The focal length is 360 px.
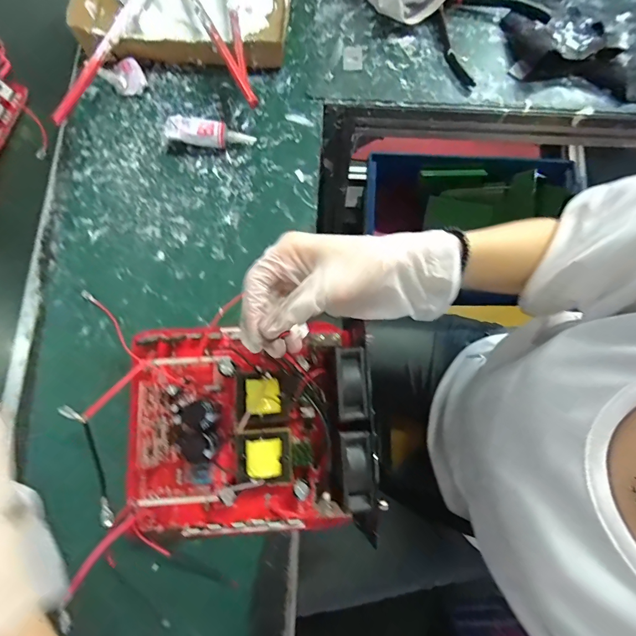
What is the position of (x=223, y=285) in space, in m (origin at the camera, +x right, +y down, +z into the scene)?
(-0.095, -0.033, 0.362)

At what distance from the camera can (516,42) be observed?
398 mm

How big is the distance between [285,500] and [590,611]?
0.221 metres

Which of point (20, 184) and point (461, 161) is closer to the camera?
point (20, 184)

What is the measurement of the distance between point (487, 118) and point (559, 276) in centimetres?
24.9

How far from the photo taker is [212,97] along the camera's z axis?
39.8cm

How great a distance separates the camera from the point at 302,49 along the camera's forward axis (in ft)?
1.359

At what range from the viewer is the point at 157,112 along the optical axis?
392mm

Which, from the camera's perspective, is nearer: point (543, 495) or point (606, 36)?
point (543, 495)

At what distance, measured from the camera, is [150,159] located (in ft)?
1.253

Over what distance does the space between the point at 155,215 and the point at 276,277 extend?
212 mm

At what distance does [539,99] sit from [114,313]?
505 mm

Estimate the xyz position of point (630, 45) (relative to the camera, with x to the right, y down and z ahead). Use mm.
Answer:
(336, -293, 386)

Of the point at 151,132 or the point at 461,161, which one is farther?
the point at 461,161

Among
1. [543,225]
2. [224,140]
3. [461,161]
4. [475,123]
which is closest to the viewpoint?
[543,225]

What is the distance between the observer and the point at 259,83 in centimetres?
40.4

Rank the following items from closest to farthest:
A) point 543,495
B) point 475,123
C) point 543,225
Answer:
point 543,495, point 543,225, point 475,123

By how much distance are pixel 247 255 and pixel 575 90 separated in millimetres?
403

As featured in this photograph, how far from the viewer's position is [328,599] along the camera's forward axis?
20.37 inches

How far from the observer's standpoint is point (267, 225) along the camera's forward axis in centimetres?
37.5

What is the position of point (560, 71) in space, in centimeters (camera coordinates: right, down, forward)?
(26.5, -26.9, 39.2)

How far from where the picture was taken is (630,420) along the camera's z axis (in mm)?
184

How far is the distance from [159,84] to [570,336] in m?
0.464
